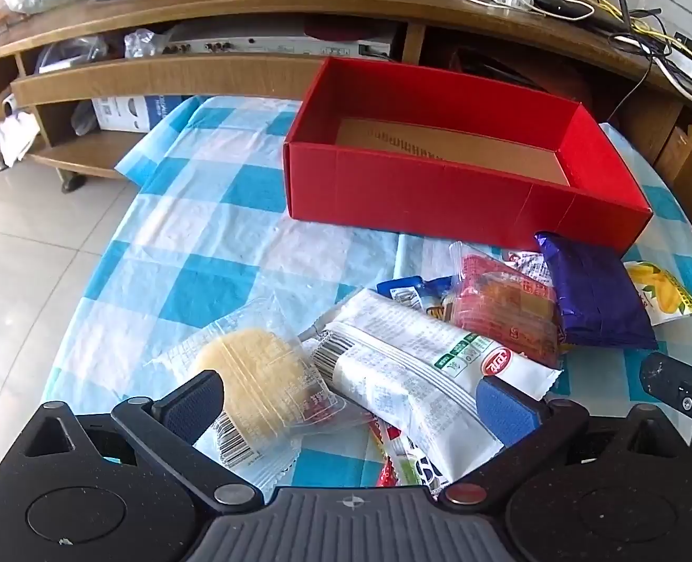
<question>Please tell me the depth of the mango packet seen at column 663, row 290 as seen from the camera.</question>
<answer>Approximately 9.0 inches</answer>
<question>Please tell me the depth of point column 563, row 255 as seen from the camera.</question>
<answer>Approximately 9.2 inches</answer>
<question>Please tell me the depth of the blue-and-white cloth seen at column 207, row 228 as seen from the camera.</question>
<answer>Approximately 11.1 inches</answer>
